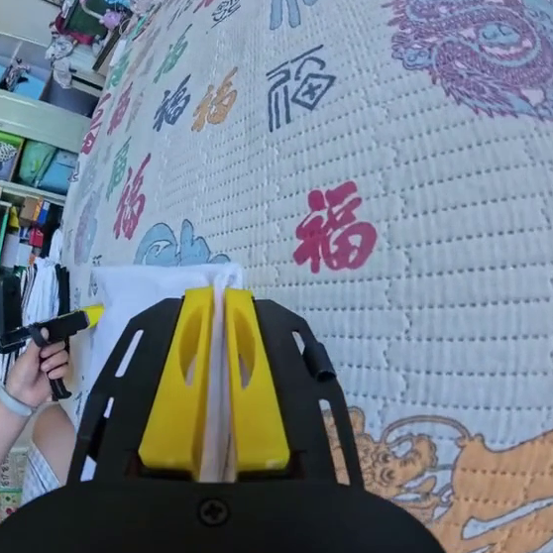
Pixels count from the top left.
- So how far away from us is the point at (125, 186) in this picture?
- Maybe 311 millimetres.
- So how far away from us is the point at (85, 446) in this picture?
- Maybe 49 millimetres.
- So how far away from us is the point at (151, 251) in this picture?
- Maybe 231 millimetres.
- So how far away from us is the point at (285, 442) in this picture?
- Maybe 61 millimetres.
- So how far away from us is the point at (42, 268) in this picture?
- Maybe 441 millimetres.
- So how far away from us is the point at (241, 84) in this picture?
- Maybe 189 millimetres.
